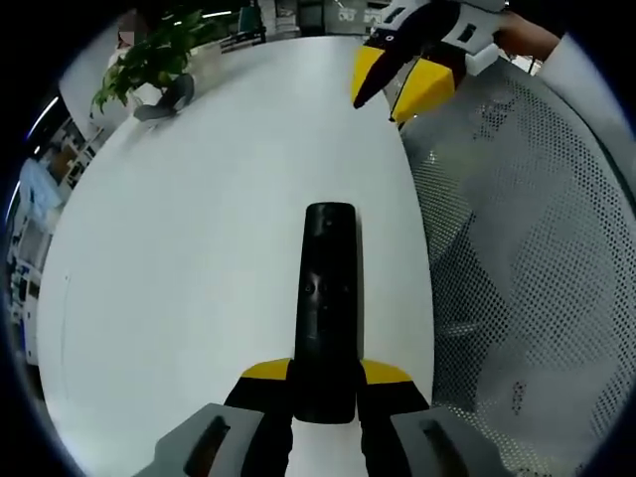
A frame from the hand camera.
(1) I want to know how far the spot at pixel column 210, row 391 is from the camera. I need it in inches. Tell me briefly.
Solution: About 4.6in.
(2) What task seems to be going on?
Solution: A gripper seems to be picking up or putting down a long black object, perhaps a remote control, at a white table.
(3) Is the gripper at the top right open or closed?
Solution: It is open, with a gap between its yellow and black jaws.
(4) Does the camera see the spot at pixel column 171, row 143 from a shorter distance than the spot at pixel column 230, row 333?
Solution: No.
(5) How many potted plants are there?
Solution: There is one potted plant.
